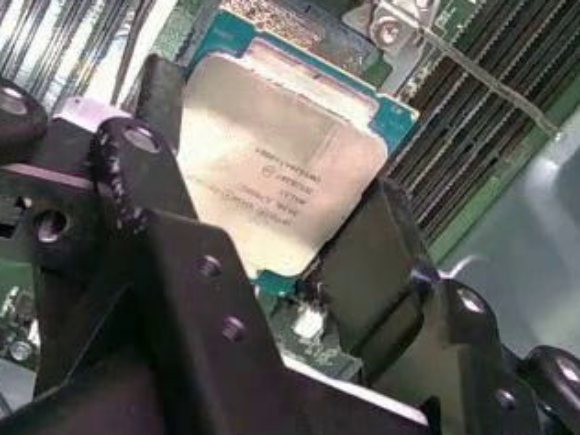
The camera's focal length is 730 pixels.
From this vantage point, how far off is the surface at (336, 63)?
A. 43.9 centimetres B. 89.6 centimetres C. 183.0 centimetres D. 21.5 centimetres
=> D
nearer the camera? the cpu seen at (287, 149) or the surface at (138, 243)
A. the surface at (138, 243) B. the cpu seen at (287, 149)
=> A
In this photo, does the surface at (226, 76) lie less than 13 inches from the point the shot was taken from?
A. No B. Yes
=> B
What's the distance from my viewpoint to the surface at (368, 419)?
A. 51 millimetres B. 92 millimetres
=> B
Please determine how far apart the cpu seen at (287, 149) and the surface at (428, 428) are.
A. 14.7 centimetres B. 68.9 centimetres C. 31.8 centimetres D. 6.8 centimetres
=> D
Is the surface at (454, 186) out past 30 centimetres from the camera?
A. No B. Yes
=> A
